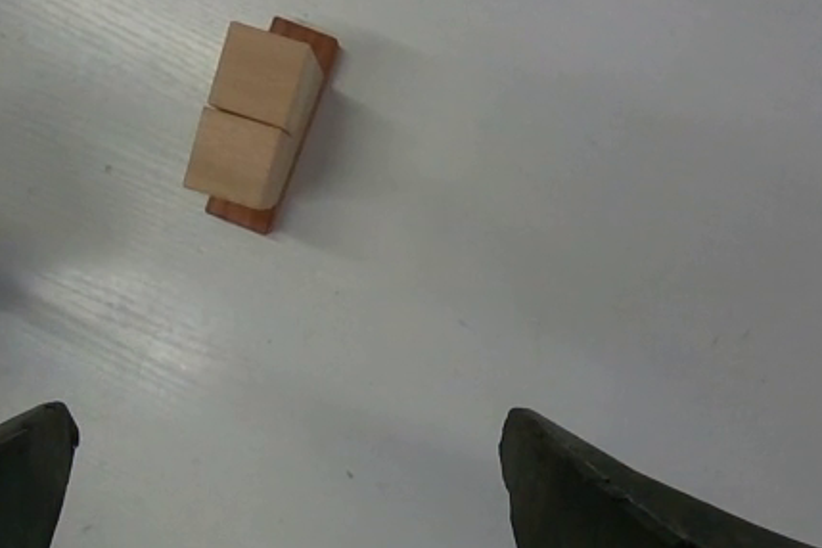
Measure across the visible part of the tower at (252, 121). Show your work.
Actual span ≈ 8.8 cm
Opposite edges: (217, 215), (291, 22)
Span in pixels = √((291 - 217)² + (215 - 22)²) = 207 px
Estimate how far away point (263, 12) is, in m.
0.33
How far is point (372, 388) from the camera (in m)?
0.35
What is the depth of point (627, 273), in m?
0.34
